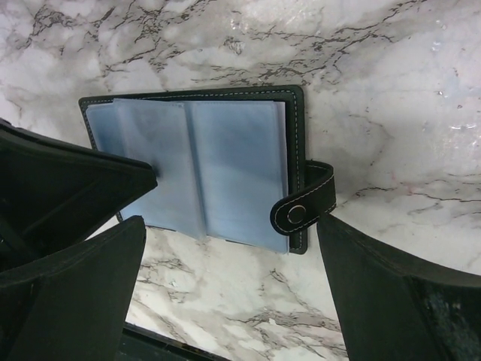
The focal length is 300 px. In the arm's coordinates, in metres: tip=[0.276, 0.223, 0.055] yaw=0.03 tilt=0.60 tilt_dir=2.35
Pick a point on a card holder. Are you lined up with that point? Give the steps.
Card holder: at (289, 95)
Spot straight below the gripper: (254, 194)
Offset right in the image ≈ 0.017 m
Offset up in the image ≈ 0.057 m
Image right, in the arm's axes = (cos(yaw), sin(yaw)) = (cos(0.03), sin(0.03)) = (1.000, 0.030)
Image up, in the arm's axes = (-sin(yaw), cos(yaw)) = (-0.030, 1.000)
Move = offset right × image right + offset up × image up = 0.017 × (1.000, 0.030) + 0.057 × (-0.030, 1.000) = (0.015, 0.058) m
Target = tip + move = (0.276, 0.223) + (0.015, 0.058) = (0.291, 0.281) m
Distance to move = √(0.015² + 0.058²) = 0.060 m
Lined up (within 0.02 m)? 0.060 ≥ 0.02, so no
